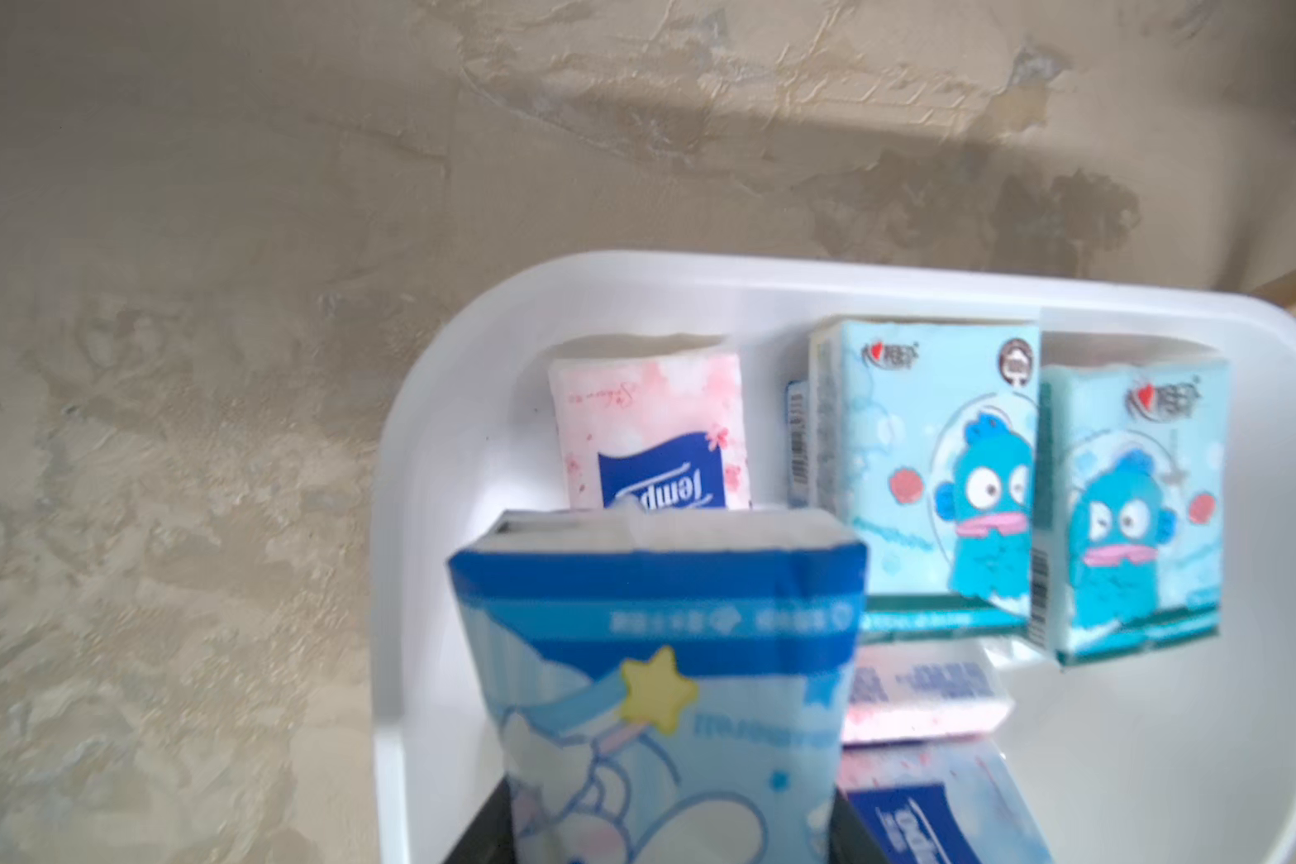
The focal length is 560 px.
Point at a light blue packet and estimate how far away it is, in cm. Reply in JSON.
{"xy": [664, 635], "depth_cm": 6.4}
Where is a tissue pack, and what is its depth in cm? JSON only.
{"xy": [918, 442], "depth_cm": 13.1}
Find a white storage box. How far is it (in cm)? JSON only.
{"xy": [1166, 752], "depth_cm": 19.5}
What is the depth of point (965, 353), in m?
0.132
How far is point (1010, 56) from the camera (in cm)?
18.1
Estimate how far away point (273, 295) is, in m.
0.149
